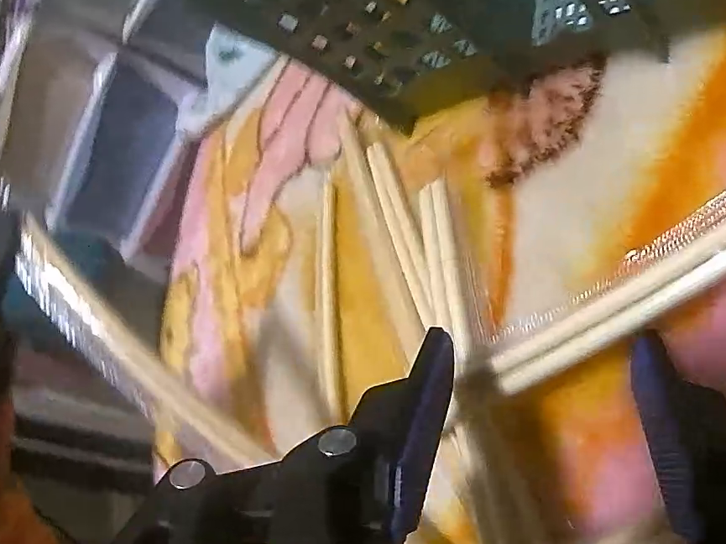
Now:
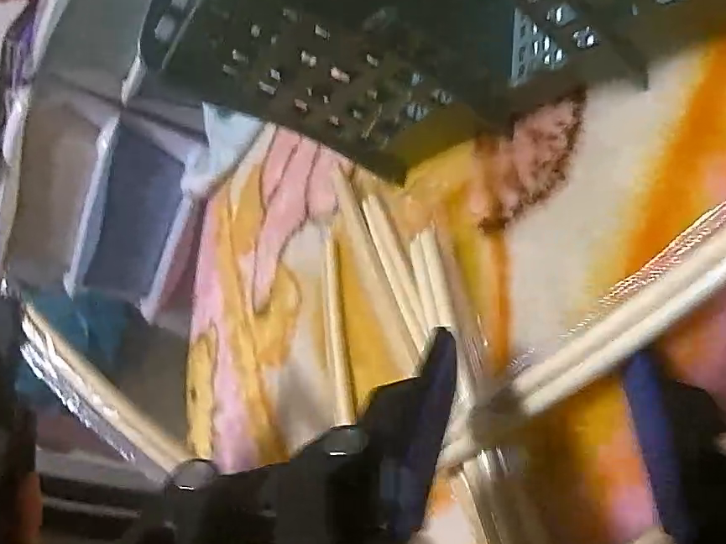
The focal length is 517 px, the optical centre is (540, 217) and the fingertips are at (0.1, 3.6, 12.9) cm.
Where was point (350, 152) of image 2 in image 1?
[362, 95]
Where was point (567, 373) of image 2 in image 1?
[569, 344]
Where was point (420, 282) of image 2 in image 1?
[425, 234]
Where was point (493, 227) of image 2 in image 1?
[501, 182]
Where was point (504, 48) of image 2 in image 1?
[527, 8]
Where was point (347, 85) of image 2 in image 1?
[372, 25]
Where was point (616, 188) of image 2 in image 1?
[629, 155]
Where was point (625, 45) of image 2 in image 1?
[652, 18]
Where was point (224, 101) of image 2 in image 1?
[244, 30]
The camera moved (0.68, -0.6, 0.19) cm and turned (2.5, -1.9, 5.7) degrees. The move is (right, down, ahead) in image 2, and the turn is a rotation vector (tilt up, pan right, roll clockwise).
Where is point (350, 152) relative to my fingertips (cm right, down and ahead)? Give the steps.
Match in image 1: (362, 95)
Lens distortion: too large to triangulate
Depth by eye ≈ 18.5 cm
Right of the camera ≈ -7.2 cm
Down from the camera ≈ -2.5 cm
Offset = (right, down, depth) - fingertips = (-7.2, -2.5, 18.5) - (0.1, 3.6, 12.9) = (-7.3, -6.1, 5.6) cm
Between the fingers? no
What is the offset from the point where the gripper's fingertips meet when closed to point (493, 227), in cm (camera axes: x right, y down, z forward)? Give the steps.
Match in image 1: (501, 182)
Lens distortion: small
With the camera's turn undone = (501, 182) rotated by (-2.5, 1.9, -5.7) degrees = (516, 208)
Parallax in x = 516 - 493 = 23 px
Pixels from centre = 516 - 540 = -24 px
Depth = (focal length × move right - pixels from centre × move ahead) / parallax = (517 × 0.68 - (-24) × 0.19) / 23 = (351.56 - (-4.56)) / 23 = 356.12 / 23 = 15.5 cm
Right of the camera = (x - centre x) × depth / focal length = (493 - 540) × 15.5 / 517 = -1.4 cm
Down from the camera = (y - centre y) × depth / focal length = (227 - 217) × 15.5 / 517 = 0.3 cm
Offset = (right, down, depth) - fingertips = (-1.4, 0.3, 15.5) - (0.1, 3.6, 12.9) = (-1.5, -3.3, 2.6) cm
Between the fingers? no
